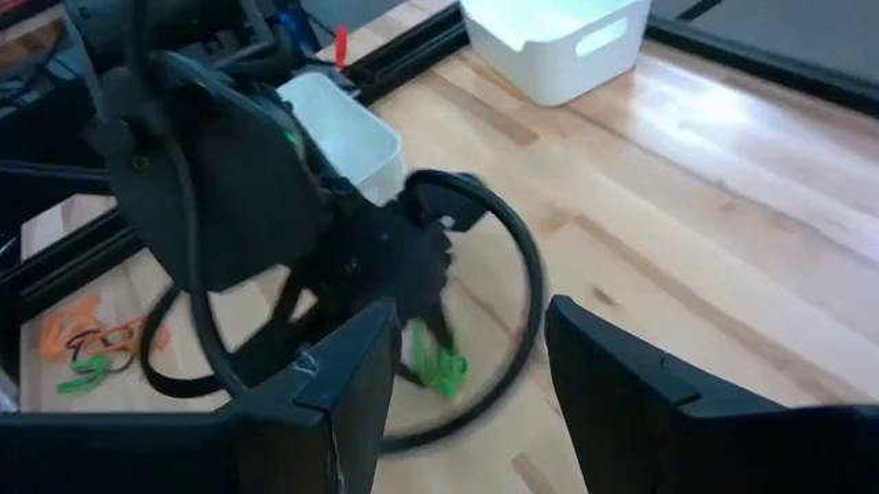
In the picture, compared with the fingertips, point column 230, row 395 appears lower.
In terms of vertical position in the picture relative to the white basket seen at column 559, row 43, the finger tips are further down.
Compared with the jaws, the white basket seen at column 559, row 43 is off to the right.
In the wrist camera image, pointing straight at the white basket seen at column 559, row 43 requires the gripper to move up.
